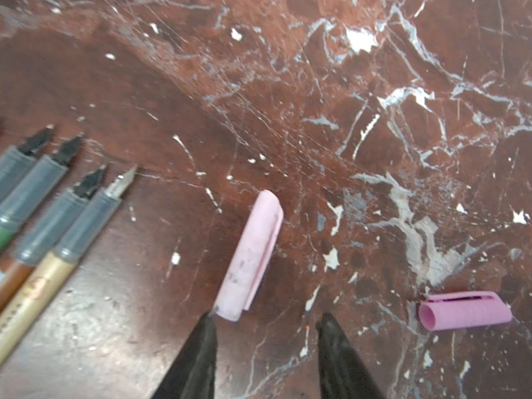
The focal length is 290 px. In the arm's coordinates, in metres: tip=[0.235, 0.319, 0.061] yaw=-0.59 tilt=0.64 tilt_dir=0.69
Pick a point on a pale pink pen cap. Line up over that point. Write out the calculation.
Pale pink pen cap: at (252, 256)
Spot straight below the gripper: (241, 290)
Error right in the picture ≈ 0.005 m
Error up in the picture ≈ 0.014 m
Picture right, in the arm's axes = (cos(yaw), sin(yaw)) = (cos(-0.59), sin(-0.59)) = (0.831, -0.556)
Picture up, in the arm's axes = (-sin(yaw), cos(yaw)) = (0.556, 0.831)
Move = error right · picture right + error up · picture up = 0.005 · (0.831, -0.556) + 0.014 · (0.556, 0.831) = (0.012, 0.009) m
Goal = tip + move = (0.235, 0.319) + (0.012, 0.009) = (0.247, 0.328) m
Length of the move = √(0.012² + 0.009²) = 0.015 m
Lined up before moving (within 0.02 m)? 0.015 < 0.02, so yes
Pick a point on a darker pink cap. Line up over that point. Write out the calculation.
Darker pink cap: at (464, 310)
Spot straight below the gripper: (241, 290)
Error right in the picture ≈ 0.131 m
Error up in the picture ≈ -0.021 m
Picture right, in the arm's axes = (cos(yaw), sin(yaw)) = (cos(-0.59), sin(-0.59)) = (0.831, -0.556)
Picture up, in the arm's axes = (-sin(yaw), cos(yaw)) = (0.556, 0.831)
Move = error right · picture right + error up · picture up = 0.131 · (0.831, -0.556) + (-0.021) · (0.556, 0.831) = (0.097, -0.090) m
Goal = tip + move = (0.235, 0.319) + (0.097, -0.090) = (0.332, 0.229) m
Length of the move = √(0.097² + (-0.090)²) = 0.132 m
Lined up before moving (within 0.02 m)? 0.132 ≥ 0.02, so no
